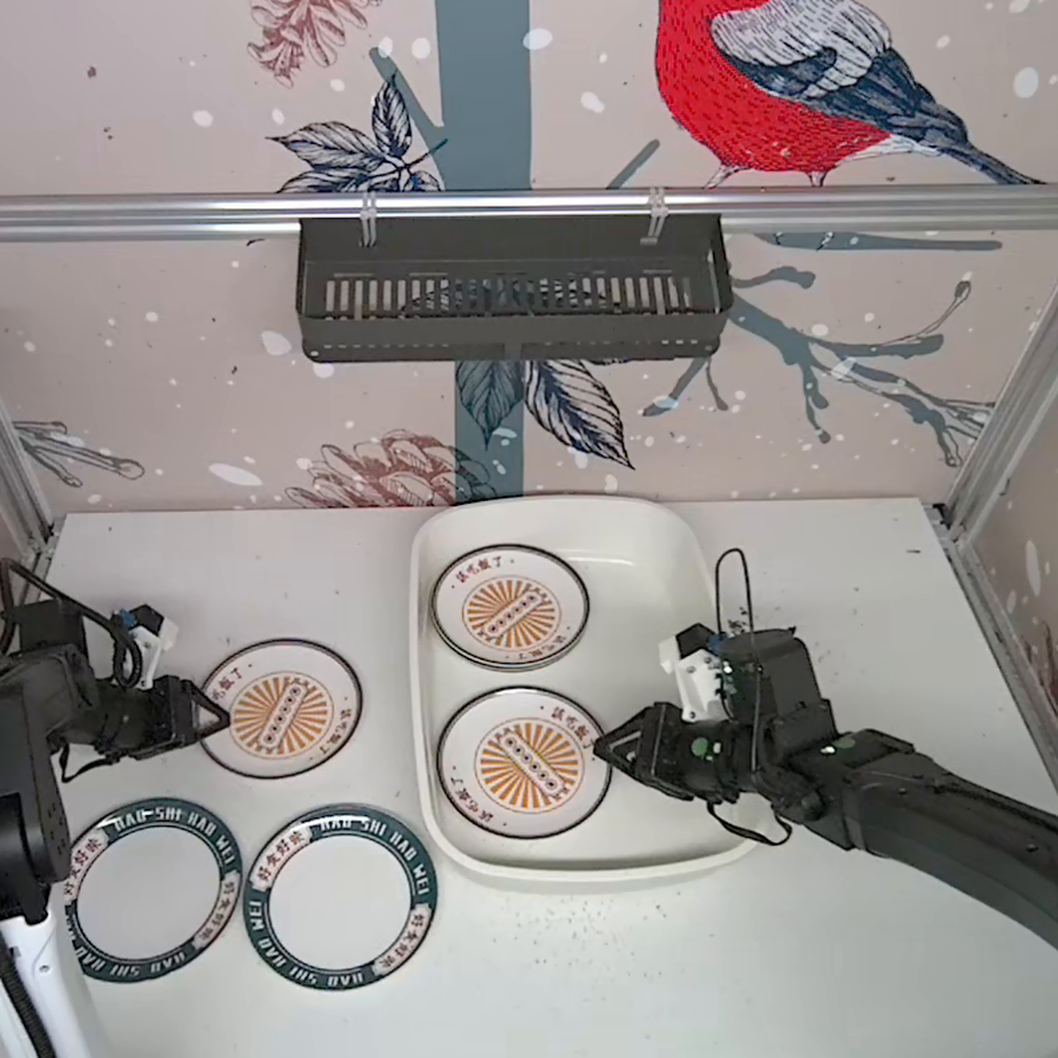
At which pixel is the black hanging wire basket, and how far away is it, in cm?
(366, 290), 95.6 cm
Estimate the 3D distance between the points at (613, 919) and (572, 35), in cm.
80.3
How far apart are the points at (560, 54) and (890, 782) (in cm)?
68.3
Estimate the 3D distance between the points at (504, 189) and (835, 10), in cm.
32.3
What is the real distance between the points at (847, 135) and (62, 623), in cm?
86.2
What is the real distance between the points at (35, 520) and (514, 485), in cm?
61.8
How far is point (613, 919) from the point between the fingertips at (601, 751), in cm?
15.9
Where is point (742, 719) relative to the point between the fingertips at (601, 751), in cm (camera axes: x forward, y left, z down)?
-15.6, -8.3, -4.8
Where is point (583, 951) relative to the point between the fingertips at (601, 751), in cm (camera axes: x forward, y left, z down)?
-0.9, 1.9, 18.2
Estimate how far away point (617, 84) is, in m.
0.89
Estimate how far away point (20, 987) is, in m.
0.58
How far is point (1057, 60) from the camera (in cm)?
86.4
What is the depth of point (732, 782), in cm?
76.8
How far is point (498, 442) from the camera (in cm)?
120.8
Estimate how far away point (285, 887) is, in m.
0.92
